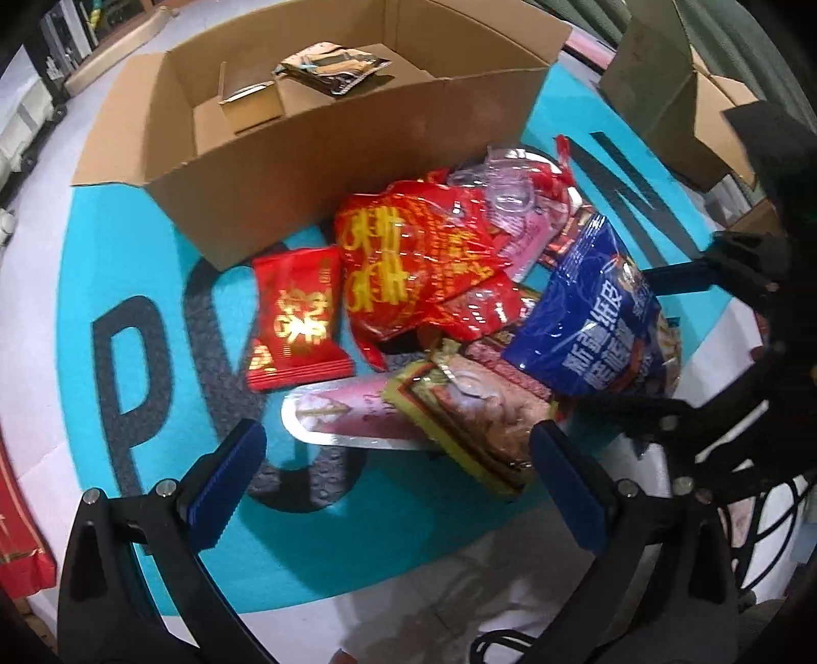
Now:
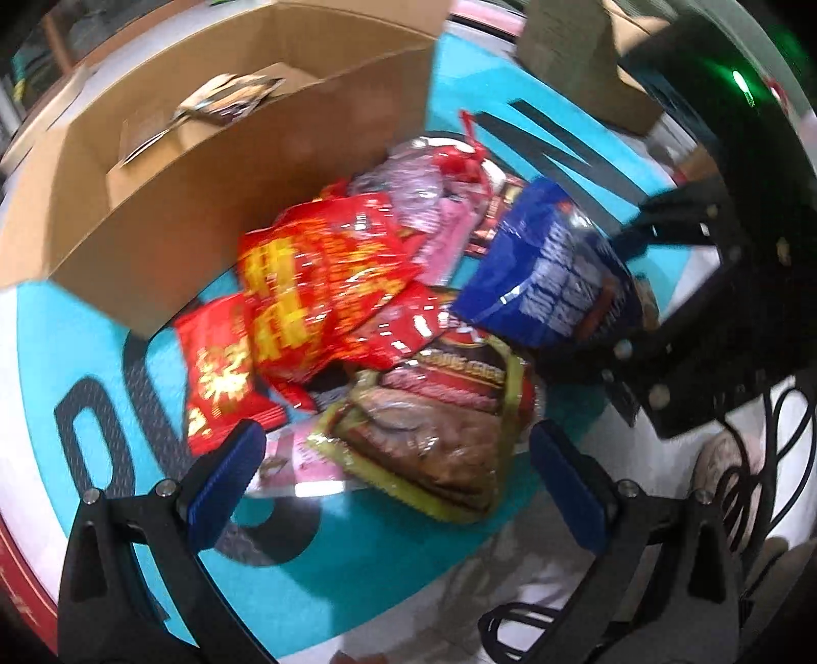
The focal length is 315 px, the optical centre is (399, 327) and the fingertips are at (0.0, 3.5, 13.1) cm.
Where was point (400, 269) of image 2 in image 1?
[490, 259]
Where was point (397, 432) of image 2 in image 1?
[470, 398]
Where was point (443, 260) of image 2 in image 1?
[520, 262]
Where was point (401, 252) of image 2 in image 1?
[490, 245]
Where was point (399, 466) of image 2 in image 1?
[467, 428]
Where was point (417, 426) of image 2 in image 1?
[487, 397]
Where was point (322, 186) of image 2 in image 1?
[427, 170]
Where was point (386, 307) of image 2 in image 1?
[475, 288]
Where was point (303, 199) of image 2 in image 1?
[407, 177]
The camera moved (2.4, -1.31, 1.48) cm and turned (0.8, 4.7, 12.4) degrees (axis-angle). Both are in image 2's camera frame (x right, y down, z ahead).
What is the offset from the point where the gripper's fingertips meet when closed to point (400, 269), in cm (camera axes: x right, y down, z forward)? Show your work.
Same point in image 1: (490, 259)
Lens distortion: too large to triangulate
Depth ≈ 13.4 cm
Right of the camera = (x - centre x) · depth / focal length = (400 - 399) · 13.4 / 315 = 0.0 cm
Down from the camera = (y - centre y) · depth / focal length = (269 - 327) · 13.4 / 315 = -2.5 cm
Offset = (right, down, depth) - fingertips = (0.0, -2.5, 13.4) - (0.0, 3.5, 13.1) = (0.0, -6.0, 0.3) cm
Is that point where the fingertips would close? no
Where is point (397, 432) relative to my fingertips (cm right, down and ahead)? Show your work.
Same point in image 1: (470, 398)
Lens distortion: small
Without the rotation = (470, 398) rotated by (-0.8, -4.7, -12.4) degrees = (457, 387)
Disparity in x = 457 - 397 = 60 px
Pixels from centre = 457 - 399 = 58 px
Depth = (focal length · move right - pixels from centre · move ahead) / disparity = (315 · 2.4 - 58 · 1.48) / 60 = (756 - 85.84) / 60 = 670.16 / 60 = 11.2 cm
Right of the camera ≈ -0.1 cm
Down from the camera ≈ 3.9 cm
Offset = (right, down, depth) - fingertips = (-0.1, 3.9, 11.2) - (0.0, 3.5, 13.1) = (-0.1, 0.4, -1.9) cm
Is that point where the fingertips would close? yes
